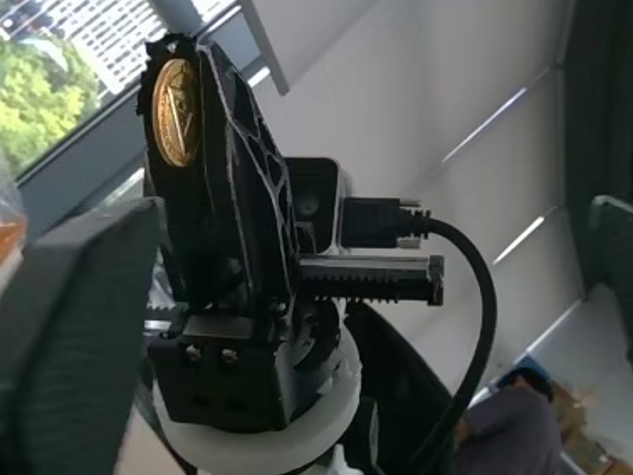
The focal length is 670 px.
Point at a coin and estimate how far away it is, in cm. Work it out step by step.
Position in the image: (175, 109)
Opposite edges: (175, 59), (175, 165)
Size in pixels = 165 - 59 = 106 px
True size: about 2.5 cm
Distance = focal length * true size / size in pixels = 670 * 2.5 / 106 = 15.8 cm
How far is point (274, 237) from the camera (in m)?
0.183
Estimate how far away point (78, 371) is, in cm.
7.2
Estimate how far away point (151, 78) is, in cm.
14.9
